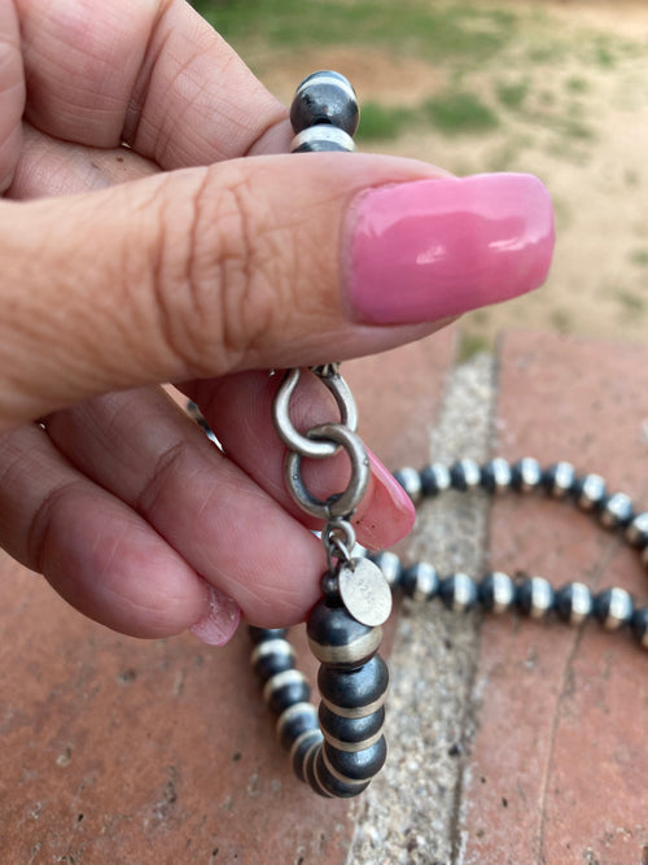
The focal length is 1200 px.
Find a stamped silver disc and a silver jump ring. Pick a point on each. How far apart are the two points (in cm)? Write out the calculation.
Stamped silver disc: at (364, 592), depth ≈ 13.1 cm
Silver jump ring: at (353, 486), depth ≈ 13.1 cm
Difference in the image plane ≈ 1.2 cm
Depth difference = 13.1 - 13.1 = 0.0 cm
Straight-line distance = √(difference in the image plane² + depth difference²) = √(1.2² + 0.0²) = 1.2 cm
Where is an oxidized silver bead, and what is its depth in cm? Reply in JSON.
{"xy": [341, 637], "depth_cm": 12.8}
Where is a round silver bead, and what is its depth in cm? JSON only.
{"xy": [325, 103], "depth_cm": 13.7}
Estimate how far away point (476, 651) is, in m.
0.157
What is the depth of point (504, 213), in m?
0.116
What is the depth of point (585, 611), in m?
0.157
